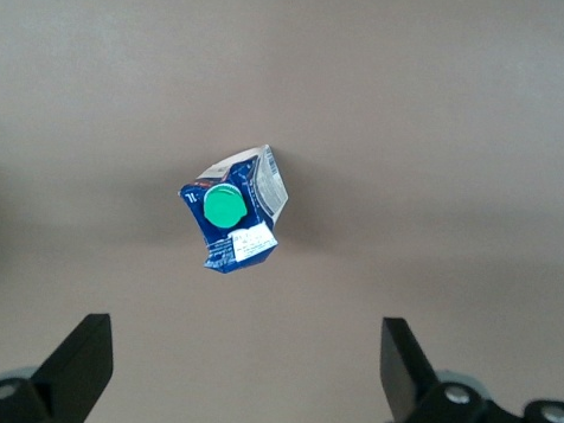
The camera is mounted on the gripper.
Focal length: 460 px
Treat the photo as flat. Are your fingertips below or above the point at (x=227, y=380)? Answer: above
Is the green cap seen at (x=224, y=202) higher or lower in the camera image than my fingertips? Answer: higher
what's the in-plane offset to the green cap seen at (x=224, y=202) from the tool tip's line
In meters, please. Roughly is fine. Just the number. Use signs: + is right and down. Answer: (-0.03, -0.01)
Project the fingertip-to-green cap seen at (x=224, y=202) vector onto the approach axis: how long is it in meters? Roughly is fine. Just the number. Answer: 0.19
